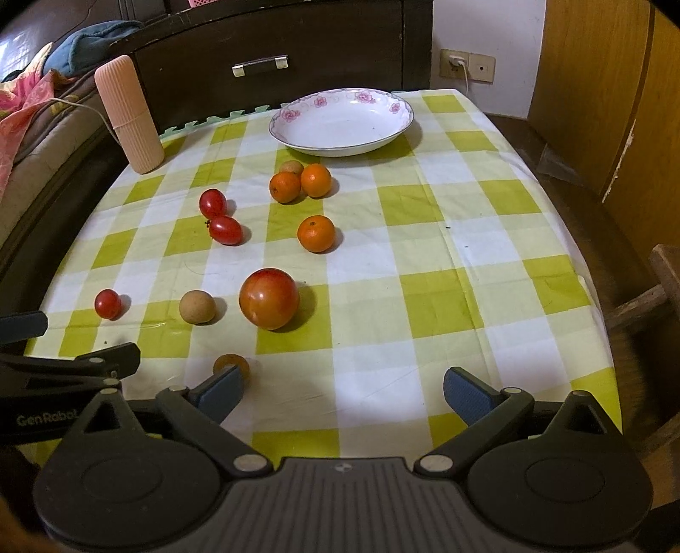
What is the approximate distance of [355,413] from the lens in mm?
194

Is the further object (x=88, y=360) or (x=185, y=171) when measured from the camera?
(x=185, y=171)

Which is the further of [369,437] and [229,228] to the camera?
[229,228]

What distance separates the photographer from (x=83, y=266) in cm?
29.1

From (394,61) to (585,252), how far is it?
61.1 centimetres

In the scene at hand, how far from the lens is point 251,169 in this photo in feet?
1.19

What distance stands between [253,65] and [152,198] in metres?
0.27

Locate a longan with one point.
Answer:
(231, 364)

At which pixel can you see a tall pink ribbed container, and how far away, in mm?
(129, 114), 309 mm

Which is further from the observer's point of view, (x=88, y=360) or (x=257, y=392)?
(x=257, y=392)

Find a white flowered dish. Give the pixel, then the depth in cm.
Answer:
[340,121], 39.6 cm

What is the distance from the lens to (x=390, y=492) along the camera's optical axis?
0.05 meters

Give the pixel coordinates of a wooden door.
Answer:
(603,85)

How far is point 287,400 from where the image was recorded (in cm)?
20.1

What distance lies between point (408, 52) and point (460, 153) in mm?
226

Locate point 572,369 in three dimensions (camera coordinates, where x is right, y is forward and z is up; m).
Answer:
(0.175, 0.190, -0.055)

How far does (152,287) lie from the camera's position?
0.27m

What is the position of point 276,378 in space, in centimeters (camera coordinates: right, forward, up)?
(-4.5, 21.1, -5.7)

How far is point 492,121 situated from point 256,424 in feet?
3.45

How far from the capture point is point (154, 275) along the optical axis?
274 mm

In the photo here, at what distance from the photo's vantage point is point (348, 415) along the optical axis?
7.60 inches
